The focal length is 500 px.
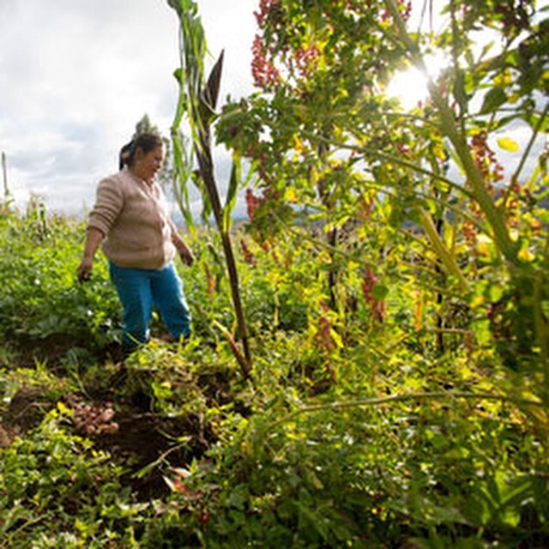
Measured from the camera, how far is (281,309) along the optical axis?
13.0 feet

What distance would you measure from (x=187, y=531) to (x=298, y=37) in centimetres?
150

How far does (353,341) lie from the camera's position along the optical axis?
2551 millimetres

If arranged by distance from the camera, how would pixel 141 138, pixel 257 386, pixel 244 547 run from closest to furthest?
1. pixel 244 547
2. pixel 257 386
3. pixel 141 138

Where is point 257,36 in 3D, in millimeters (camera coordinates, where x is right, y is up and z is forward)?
(-78, 1104, 2314)

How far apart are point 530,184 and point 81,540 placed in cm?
165

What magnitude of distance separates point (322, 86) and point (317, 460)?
0.99m

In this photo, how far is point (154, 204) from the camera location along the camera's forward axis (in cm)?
362

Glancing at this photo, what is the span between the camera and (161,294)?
378 cm

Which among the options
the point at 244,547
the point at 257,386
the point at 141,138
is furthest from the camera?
the point at 141,138

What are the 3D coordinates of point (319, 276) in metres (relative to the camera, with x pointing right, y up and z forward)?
(0.18, -0.01, 2.04)

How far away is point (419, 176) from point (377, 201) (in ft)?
0.99

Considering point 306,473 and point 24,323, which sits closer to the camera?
point 306,473

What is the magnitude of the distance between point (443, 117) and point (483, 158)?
41 cm

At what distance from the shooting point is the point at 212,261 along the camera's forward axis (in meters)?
2.21

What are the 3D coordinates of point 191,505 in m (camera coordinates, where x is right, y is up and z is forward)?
(-0.24, -0.68, 1.47)

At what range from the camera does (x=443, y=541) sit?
981mm

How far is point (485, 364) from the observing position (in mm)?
1284

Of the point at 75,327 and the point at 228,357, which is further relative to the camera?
the point at 75,327

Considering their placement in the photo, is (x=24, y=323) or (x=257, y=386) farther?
(x=24, y=323)

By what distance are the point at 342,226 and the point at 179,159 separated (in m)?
1.08

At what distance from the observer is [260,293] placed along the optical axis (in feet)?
13.8

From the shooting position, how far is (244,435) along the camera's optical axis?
1.49 metres
